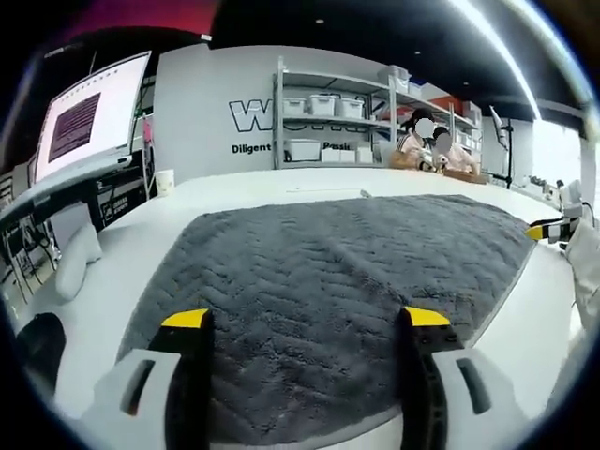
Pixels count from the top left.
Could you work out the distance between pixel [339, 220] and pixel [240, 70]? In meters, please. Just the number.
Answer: 2.894
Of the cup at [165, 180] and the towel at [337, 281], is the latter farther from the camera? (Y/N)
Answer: N
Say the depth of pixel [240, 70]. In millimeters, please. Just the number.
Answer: 2021
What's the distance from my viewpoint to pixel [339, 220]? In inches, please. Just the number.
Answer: 11.1
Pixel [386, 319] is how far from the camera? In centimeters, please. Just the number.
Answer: 11.1
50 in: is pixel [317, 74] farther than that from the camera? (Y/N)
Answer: Y
